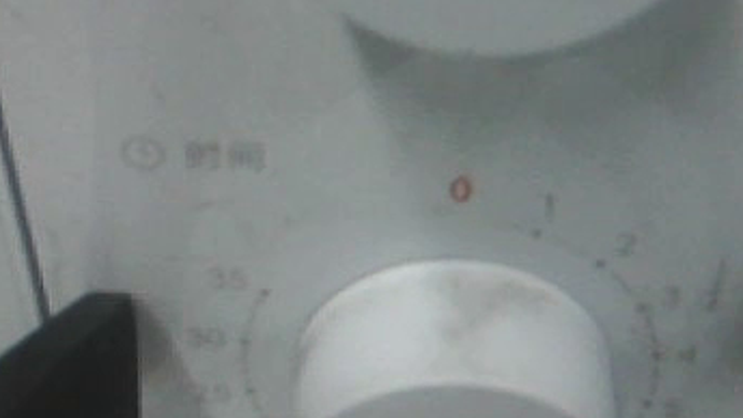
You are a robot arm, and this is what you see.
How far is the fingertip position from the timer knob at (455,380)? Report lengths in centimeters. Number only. 1.4
